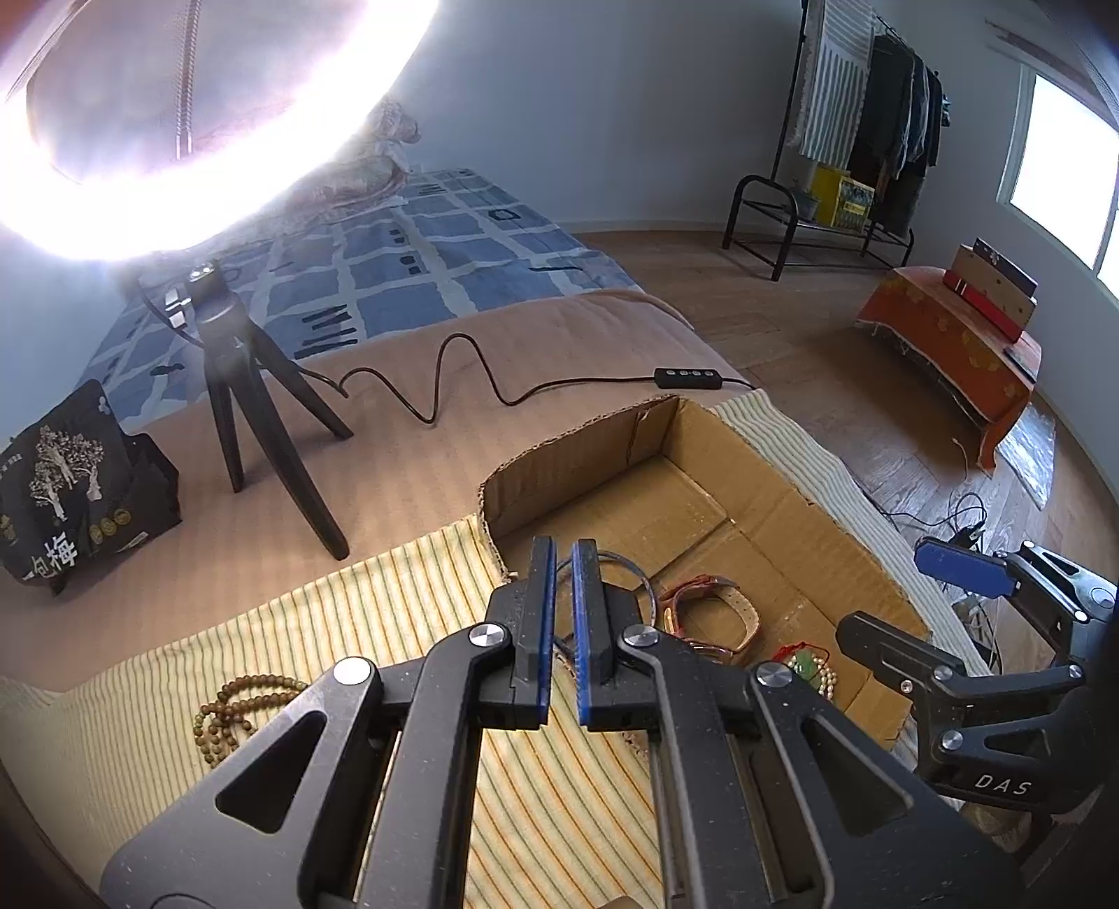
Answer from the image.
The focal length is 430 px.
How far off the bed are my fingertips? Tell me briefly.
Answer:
The drop is 13.3cm.
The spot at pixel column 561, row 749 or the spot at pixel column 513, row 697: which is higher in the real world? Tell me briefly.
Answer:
It's the spot at pixel column 513, row 697.
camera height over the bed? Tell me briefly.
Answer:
It's 25.0cm up.
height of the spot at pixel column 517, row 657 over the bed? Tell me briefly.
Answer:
Its height is 16.7cm.
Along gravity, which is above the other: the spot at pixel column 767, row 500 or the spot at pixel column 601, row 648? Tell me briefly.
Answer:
The spot at pixel column 601, row 648 is higher.
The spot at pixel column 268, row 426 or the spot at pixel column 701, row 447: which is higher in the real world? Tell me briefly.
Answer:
It's the spot at pixel column 268, row 426.
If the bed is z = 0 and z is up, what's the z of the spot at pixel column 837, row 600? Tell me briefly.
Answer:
Its height is 1.9cm.
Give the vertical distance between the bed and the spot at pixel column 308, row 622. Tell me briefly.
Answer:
It's 0.0cm up.
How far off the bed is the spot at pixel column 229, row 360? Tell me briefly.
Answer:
Its height is 13.8cm.
